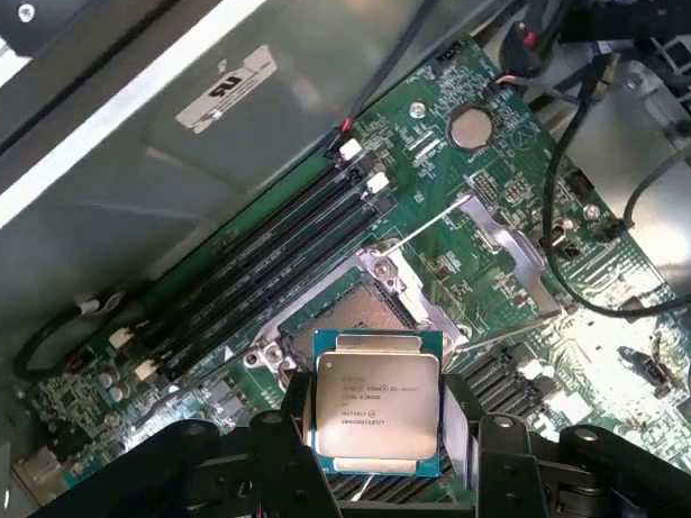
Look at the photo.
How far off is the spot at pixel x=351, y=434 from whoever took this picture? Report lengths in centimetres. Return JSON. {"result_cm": 13.5}
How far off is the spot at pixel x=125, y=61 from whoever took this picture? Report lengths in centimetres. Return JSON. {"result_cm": 7.8}
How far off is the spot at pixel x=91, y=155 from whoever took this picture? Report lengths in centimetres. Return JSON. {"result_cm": 8.0}
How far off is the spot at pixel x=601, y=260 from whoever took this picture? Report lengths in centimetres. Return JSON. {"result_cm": 22.3}
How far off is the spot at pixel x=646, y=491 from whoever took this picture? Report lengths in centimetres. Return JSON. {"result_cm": 8.0}
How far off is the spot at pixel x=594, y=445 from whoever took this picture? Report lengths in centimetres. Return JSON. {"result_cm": 9.3}
